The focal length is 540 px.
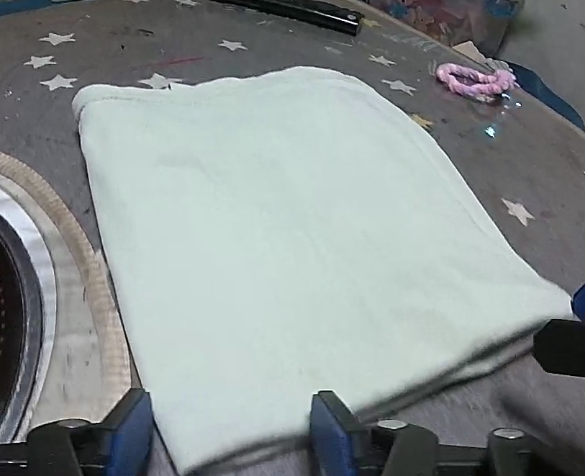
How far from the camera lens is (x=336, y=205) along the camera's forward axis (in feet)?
0.78

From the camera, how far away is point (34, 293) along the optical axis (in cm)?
20.0

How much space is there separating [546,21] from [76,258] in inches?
63.32

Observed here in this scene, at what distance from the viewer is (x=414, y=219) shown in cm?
23.5

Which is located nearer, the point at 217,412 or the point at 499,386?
the point at 217,412

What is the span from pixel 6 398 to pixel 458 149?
0.32m

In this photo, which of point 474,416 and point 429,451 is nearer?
point 429,451

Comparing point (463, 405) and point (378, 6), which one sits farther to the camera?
point (378, 6)

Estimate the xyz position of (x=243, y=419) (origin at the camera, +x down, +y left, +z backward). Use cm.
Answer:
(5.8, 1.5, -16.3)

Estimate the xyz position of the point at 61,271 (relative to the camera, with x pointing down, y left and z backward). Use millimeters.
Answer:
(13, 97, -209)

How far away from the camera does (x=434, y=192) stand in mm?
253

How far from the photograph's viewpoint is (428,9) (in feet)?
4.65

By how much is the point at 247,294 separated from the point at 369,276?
0.162ft

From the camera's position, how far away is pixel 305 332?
193mm

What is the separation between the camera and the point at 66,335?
0.603 feet

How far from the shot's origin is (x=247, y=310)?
198mm

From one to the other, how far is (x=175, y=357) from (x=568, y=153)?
1.231ft
